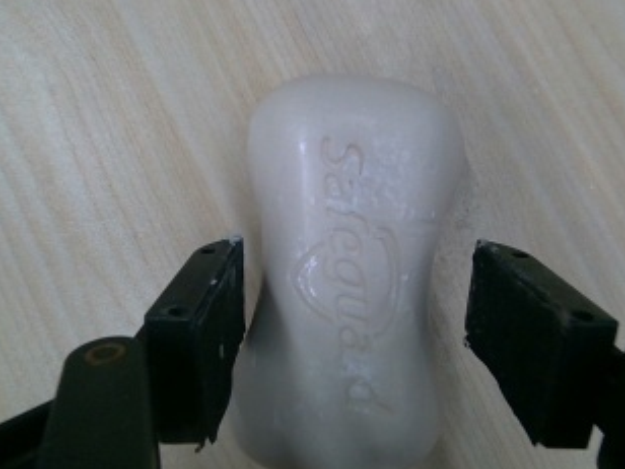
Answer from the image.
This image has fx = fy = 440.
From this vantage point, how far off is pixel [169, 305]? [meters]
It's 0.068 meters away.
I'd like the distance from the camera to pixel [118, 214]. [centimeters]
12.0 centimeters from the camera.
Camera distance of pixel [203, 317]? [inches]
The depth is 2.6 inches.
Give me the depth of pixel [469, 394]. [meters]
0.124 meters, roughly.
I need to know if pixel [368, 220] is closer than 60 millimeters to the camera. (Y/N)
N.
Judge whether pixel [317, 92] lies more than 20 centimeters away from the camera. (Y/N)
N.
